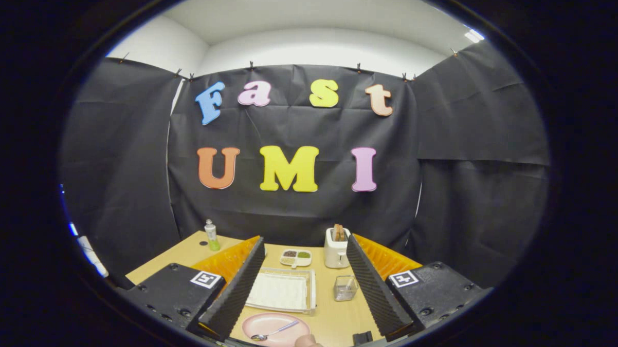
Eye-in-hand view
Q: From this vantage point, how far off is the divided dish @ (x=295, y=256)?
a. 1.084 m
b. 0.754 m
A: b.
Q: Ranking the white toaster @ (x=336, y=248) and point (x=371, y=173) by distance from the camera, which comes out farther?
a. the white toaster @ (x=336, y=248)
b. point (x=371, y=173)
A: b.
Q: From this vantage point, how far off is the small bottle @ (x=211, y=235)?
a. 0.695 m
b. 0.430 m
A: a.
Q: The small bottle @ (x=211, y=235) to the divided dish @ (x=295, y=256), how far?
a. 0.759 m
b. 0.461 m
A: b.
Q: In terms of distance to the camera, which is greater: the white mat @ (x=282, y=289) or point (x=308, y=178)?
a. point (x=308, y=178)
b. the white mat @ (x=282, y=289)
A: a.
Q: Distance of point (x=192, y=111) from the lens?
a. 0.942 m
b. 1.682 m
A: a.
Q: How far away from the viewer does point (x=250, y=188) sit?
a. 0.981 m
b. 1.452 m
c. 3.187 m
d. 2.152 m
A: a.
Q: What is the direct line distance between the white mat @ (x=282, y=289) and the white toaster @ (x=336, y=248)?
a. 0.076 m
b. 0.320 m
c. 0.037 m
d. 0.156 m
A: b.
